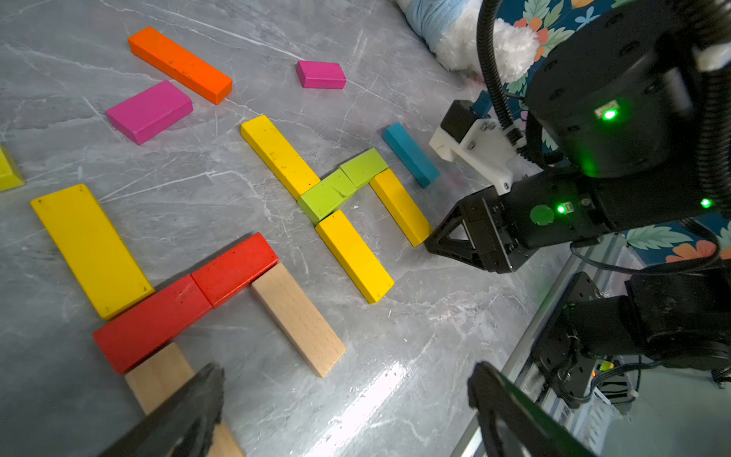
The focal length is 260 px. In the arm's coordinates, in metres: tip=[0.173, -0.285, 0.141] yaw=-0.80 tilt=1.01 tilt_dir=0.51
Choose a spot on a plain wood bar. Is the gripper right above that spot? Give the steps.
Plain wood bar: pixel (297, 319)
Going straight down, the gripper lands at: (288, 375)
Error right in the picture ≈ 0.000 m
Error up in the picture ≈ 0.037 m
Picture right, in the arm's axes = (cos(yaw), sin(yaw)) = (cos(-0.80), sin(-0.80)) = (0.697, -0.717)
Picture up, in the arm's axes = (-sin(yaw), cos(yaw)) = (0.717, 0.697)
Move = error right * picture right + error up * picture up = 0.000 * (0.697, -0.717) + 0.037 * (0.717, 0.697) = (0.027, 0.026) m
Target = tip + move = (0.173, -0.285) + (0.027, 0.026) = (0.200, -0.259) m
Distance to move = sqrt(0.027^2 + 0.026^2) = 0.037 m
Lined up (within 0.02 m)? 0.037 >= 0.02, so no
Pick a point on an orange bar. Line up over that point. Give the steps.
Orange bar: pixel (180, 63)
Going straight down, the gripper lands at: (288, 375)
Error right in the picture ≈ -0.142 m
Error up in the picture ≈ 0.256 m
Picture right, in the arm's axes = (cos(yaw), sin(yaw)) = (cos(-0.80), sin(-0.80)) = (0.697, -0.717)
Picture up, in the arm's axes = (-sin(yaw), cos(yaw)) = (0.717, 0.697)
Move = error right * picture right + error up * picture up = -0.142 * (0.697, -0.717) + 0.256 * (0.717, 0.697) = (0.085, 0.280) m
Target = tip + move = (0.173, -0.285) + (0.085, 0.280) = (0.258, -0.005) m
Distance to move = sqrt(0.085^2 + 0.280^2) = 0.293 m
Lined up before the move (within 0.02 m)? 0.293 >= 0.02, so no
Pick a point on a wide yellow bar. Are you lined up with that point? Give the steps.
Wide yellow bar: pixel (90, 248)
Going straight down, the gripper lands at: (288, 375)
Error right in the picture ≈ -0.144 m
Error up in the picture ≈ 0.070 m
Picture right, in the arm's axes = (cos(yaw), sin(yaw)) = (cos(-0.80), sin(-0.80)) = (0.697, -0.717)
Picture up, in the arm's axes = (-sin(yaw), cos(yaw)) = (0.717, 0.697)
Move = error right * picture right + error up * picture up = -0.144 * (0.697, -0.717) + 0.070 * (0.717, 0.697) = (-0.050, 0.152) m
Target = tip + move = (0.173, -0.285) + (-0.050, 0.152) = (0.123, -0.133) m
Distance to move = sqrt((-0.050)^2 + 0.152^2) = 0.160 m
Lined up (within 0.02 m)? 0.160 >= 0.02, so no
